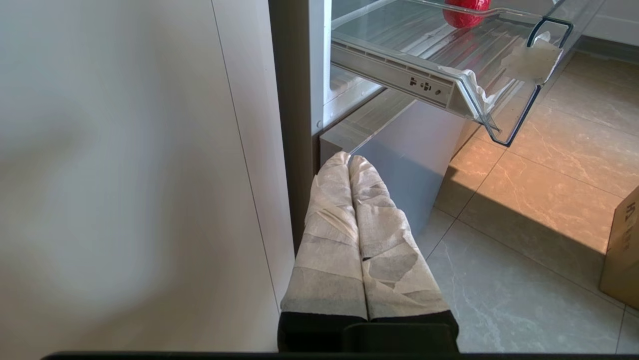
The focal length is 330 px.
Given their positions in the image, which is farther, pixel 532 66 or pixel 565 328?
pixel 565 328

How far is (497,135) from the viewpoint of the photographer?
0.386m

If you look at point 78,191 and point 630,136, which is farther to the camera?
point 630,136

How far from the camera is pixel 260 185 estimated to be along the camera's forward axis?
46.0 cm

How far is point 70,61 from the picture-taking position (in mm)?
225

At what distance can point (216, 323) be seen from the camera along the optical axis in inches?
21.74

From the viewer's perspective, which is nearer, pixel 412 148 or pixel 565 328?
pixel 412 148

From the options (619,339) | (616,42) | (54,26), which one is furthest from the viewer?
(616,42)

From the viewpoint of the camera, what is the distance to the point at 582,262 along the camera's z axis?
1.180m

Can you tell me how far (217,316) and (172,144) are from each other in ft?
1.122

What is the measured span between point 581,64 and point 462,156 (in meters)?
1.346

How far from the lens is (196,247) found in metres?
0.423

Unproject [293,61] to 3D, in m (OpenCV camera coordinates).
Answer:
(-0.026, -0.146, 0.398)

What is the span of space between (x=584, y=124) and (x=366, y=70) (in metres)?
1.869

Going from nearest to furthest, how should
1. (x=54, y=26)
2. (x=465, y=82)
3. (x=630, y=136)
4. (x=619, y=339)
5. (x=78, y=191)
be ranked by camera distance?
1. (x=54, y=26)
2. (x=78, y=191)
3. (x=465, y=82)
4. (x=619, y=339)
5. (x=630, y=136)

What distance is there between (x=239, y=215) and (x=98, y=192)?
0.193 m

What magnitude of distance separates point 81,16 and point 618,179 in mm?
1957

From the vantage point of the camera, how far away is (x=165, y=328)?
1.488ft

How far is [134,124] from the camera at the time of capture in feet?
0.923

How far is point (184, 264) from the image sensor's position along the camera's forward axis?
1.376 feet

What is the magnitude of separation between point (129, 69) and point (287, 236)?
0.401 metres

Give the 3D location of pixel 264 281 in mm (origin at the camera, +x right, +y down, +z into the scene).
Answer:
(-93, 183, 609)

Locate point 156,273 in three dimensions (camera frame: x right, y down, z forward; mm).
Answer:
(-188, 108, 389)
